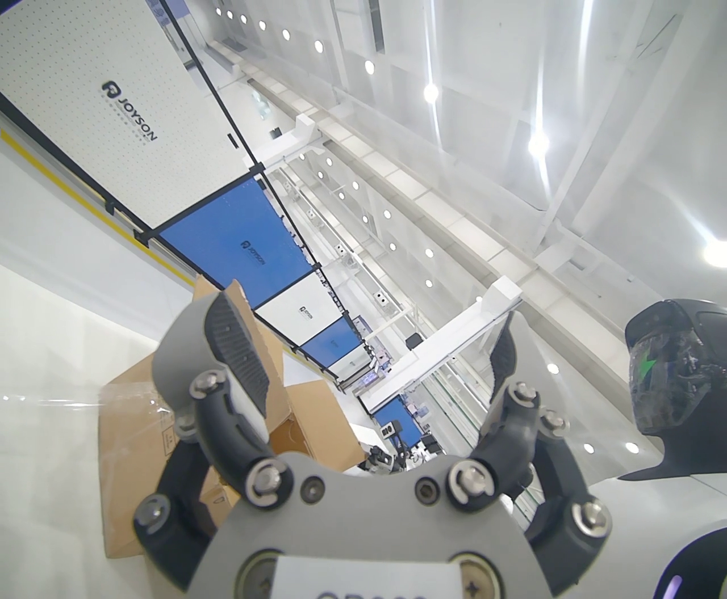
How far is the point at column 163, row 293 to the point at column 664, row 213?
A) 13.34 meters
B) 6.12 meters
B)
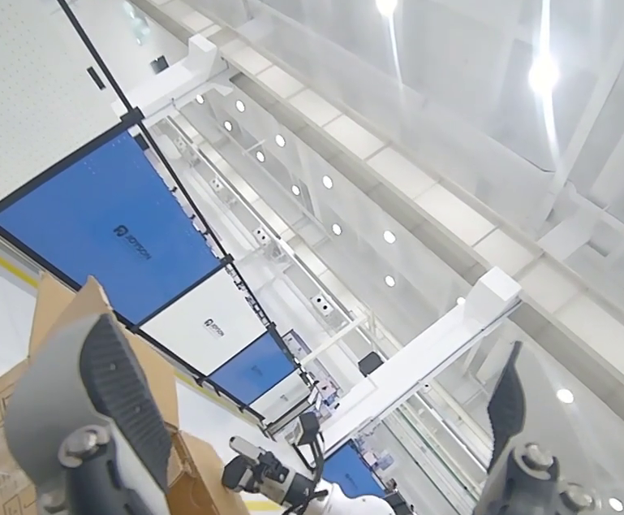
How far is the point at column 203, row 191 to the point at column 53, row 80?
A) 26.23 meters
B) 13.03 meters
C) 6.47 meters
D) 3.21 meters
C)
